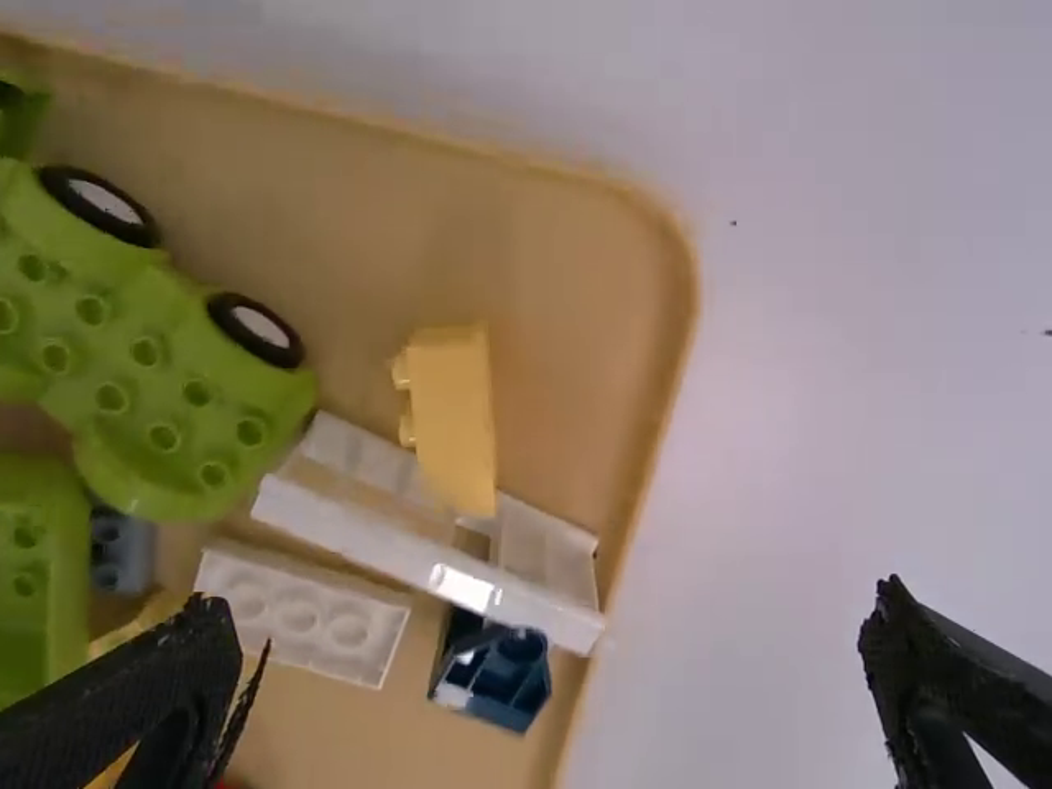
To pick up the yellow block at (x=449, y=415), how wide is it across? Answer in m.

Around 0.026 m.

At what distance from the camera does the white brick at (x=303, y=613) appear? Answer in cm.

Around 20.5 cm.

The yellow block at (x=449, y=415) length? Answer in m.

Around 0.050 m.

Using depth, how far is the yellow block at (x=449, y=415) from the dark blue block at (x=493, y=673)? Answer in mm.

Around 79 mm.

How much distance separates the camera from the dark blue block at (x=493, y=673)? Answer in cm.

Around 18.8 cm.

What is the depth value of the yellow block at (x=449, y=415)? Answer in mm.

Around 172 mm.

